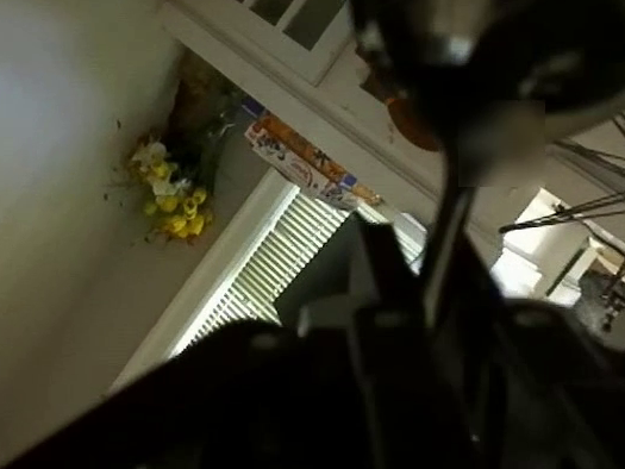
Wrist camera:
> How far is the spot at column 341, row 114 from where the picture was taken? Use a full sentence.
From the viewpoint of this photo, the spot at column 341, row 114 is 6.6 ft away.
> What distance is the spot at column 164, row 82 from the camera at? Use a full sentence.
Seen from the camera, the spot at column 164, row 82 lies at a depth of 7.9 ft.
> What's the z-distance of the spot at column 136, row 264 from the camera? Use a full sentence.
The camera is separated from the spot at column 136, row 264 by 8.9 ft.
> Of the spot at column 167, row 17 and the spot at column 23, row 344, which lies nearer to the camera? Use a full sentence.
From the camera's viewpoint, the closer of the spot at column 167, row 17 and the spot at column 23, row 344 is the spot at column 167, row 17.
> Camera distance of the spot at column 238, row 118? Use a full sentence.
Looking through the camera, the spot at column 238, row 118 is about 8.1 ft away.
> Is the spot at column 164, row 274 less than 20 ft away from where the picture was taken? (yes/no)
Yes
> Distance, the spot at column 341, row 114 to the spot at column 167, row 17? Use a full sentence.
Measured in 3D, the distance from the spot at column 341, row 114 to the spot at column 167, row 17 is 1.9 ft.
